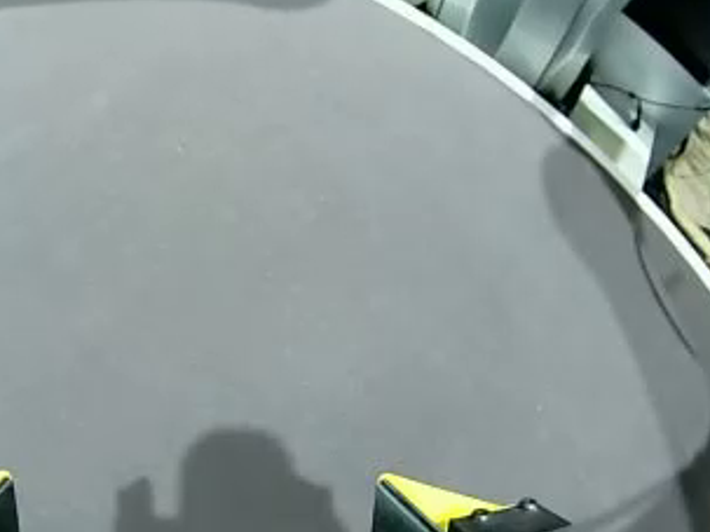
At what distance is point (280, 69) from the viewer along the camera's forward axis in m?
0.452

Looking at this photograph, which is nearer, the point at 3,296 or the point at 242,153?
the point at 3,296

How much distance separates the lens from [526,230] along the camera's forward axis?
1.421 ft

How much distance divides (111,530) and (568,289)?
0.401 meters

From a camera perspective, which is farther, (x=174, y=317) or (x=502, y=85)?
(x=502, y=85)

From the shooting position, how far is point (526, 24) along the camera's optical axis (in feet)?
2.391

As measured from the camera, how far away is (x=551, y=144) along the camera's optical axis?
512mm

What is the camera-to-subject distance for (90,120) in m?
0.369

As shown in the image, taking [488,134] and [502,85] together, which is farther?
[502,85]

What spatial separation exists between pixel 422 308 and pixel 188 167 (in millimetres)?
209

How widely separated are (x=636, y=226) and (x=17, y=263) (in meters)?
0.596

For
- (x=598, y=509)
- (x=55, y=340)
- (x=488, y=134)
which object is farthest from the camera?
(x=488, y=134)

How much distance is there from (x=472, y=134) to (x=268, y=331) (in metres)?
0.291

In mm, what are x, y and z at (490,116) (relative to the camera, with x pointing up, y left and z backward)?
(158, -151, -502)

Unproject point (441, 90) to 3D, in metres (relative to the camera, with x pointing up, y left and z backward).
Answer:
(0.183, -0.099, -0.499)

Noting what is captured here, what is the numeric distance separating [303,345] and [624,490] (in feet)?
0.988

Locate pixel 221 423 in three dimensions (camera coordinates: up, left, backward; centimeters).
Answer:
(-9.7, 8.0, -28.6)

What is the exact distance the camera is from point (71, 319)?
0.945 feet

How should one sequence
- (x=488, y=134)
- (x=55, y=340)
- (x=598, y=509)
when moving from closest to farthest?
(x=55, y=340) → (x=598, y=509) → (x=488, y=134)

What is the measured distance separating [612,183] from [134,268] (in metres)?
0.507

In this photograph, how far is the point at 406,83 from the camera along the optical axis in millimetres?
489

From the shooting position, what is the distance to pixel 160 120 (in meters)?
0.386

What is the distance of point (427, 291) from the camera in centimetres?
37.2
